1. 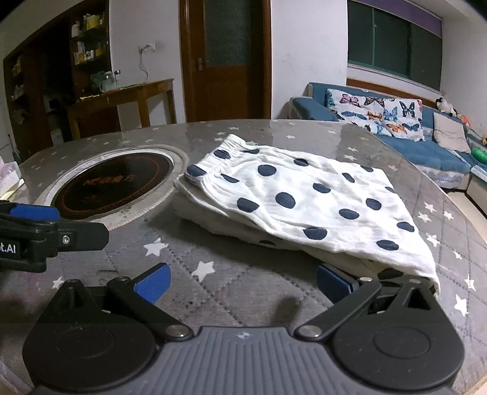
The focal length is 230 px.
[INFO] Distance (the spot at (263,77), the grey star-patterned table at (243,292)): 230 centimetres
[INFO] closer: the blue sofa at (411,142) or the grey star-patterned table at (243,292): the grey star-patterned table
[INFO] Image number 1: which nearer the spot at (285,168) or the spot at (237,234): the spot at (237,234)
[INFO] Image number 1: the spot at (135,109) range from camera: 208 centimetres
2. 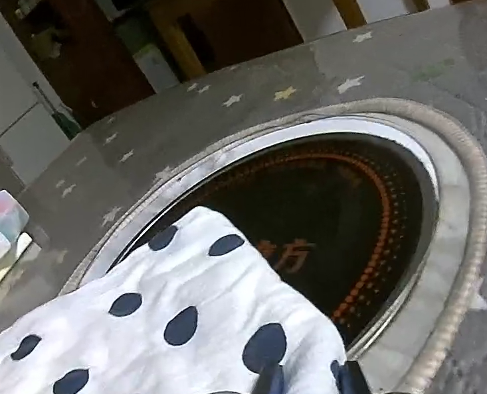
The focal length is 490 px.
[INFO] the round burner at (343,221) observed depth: 25 centimetres
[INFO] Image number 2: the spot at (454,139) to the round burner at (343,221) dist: 8 centimetres
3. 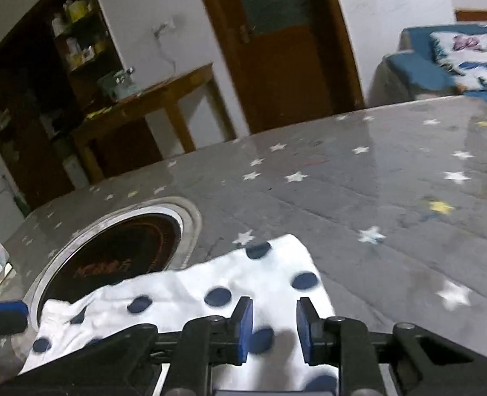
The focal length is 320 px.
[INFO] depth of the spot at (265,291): 19 centimetres
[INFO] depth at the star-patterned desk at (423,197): 27 centimetres
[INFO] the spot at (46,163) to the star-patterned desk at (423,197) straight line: 388 centimetres
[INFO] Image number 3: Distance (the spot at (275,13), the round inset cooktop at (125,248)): 224 centimetres
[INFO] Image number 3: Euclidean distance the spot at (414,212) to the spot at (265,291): 17 centimetres
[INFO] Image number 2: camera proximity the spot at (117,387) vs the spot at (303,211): the spot at (117,387)
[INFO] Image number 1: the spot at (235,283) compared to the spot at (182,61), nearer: the spot at (235,283)
